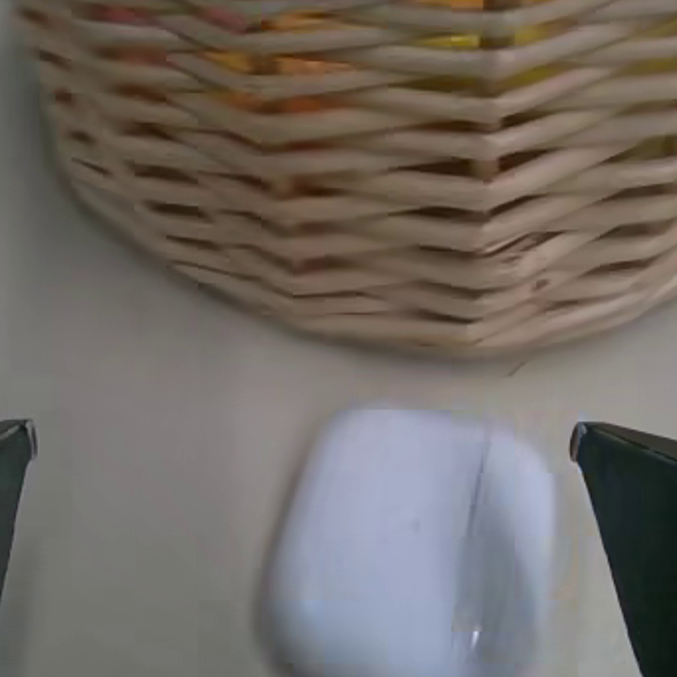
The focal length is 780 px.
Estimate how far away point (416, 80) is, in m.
0.123
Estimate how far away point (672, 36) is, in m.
0.114
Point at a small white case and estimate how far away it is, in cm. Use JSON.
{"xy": [408, 590], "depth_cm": 13.8}
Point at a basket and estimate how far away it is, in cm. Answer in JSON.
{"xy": [480, 141], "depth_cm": 12.5}
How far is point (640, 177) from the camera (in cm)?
13.0
